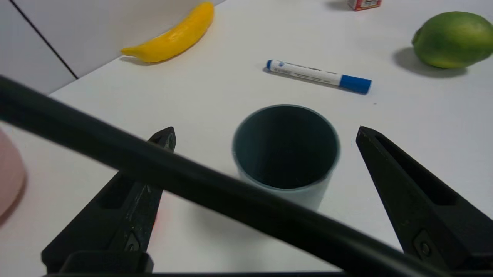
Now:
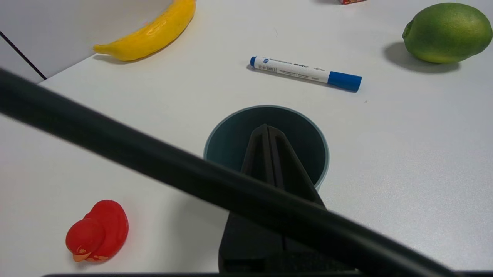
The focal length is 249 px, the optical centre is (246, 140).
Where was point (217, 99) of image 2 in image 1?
[235, 99]
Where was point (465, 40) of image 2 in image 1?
[471, 47]
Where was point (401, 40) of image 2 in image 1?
[410, 46]
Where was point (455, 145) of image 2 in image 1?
[459, 145]
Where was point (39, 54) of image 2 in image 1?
[73, 56]
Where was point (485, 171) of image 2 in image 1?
[487, 169]
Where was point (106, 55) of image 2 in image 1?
[132, 57]
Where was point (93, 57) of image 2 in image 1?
[120, 58]
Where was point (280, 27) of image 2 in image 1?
[294, 32]
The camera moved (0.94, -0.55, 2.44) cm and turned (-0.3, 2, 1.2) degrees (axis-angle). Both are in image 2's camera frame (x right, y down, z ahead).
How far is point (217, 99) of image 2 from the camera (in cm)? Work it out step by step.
In image 1: (235, 99)
Lens distortion: small
Corrected for the turn = (235, 99) rotated by (0.3, -2, -1.2) degrees = (225, 98)
Parallax in x = 225 - 217 = 8 px, too small to triangulate
Depth by eye ~ 31.8 cm
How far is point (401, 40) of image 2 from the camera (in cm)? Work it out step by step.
In image 1: (410, 46)
Lens distortion: small
Corrected for the turn = (410, 46) rotated by (0.3, -2, -1.2) degrees = (396, 43)
Parallax in x = 396 - 401 = -5 px, too small to triangulate
Depth by eye ~ 34.8 cm
